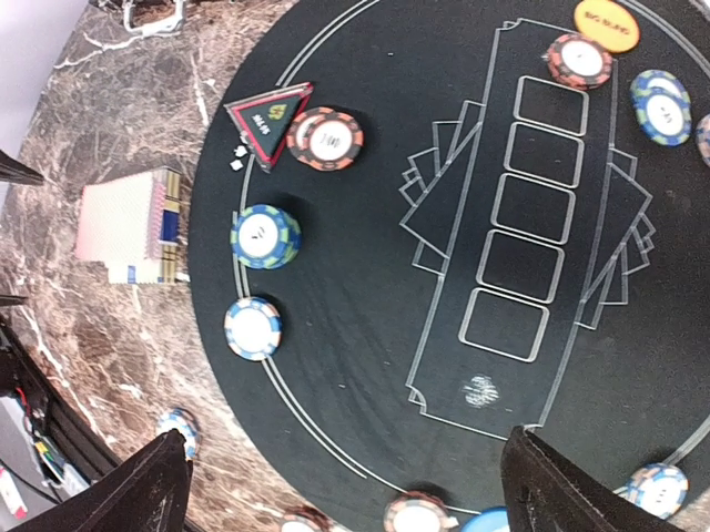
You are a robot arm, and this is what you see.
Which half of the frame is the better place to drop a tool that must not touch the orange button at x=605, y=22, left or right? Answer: Left
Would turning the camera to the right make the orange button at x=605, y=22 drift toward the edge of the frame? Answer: No
